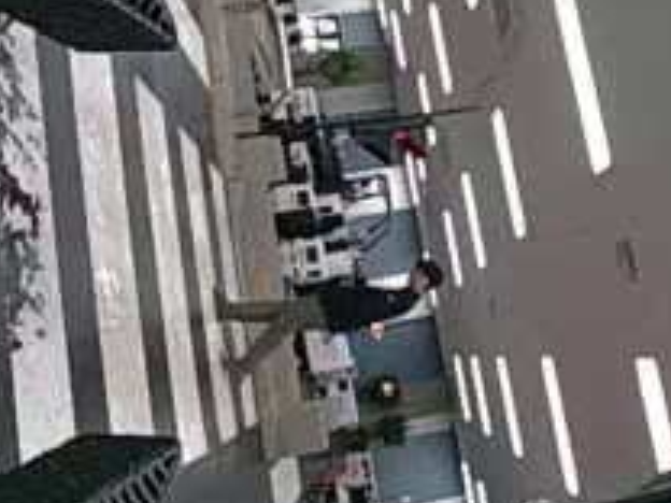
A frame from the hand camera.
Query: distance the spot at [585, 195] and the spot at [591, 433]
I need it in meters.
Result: 1.99
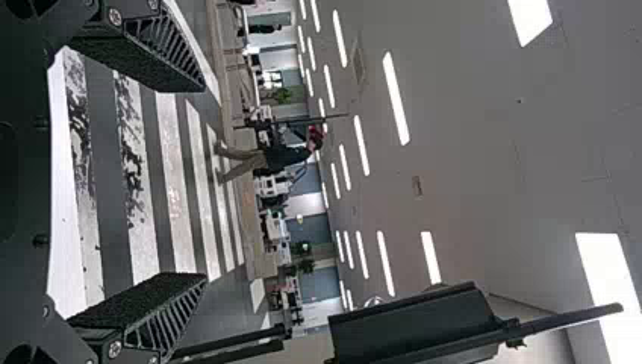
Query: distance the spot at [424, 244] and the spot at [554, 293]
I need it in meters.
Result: 2.09
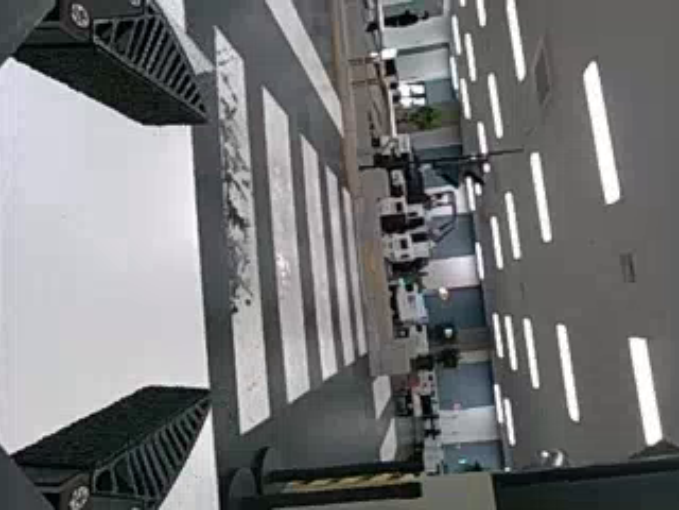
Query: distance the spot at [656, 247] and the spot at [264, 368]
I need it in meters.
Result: 2.89
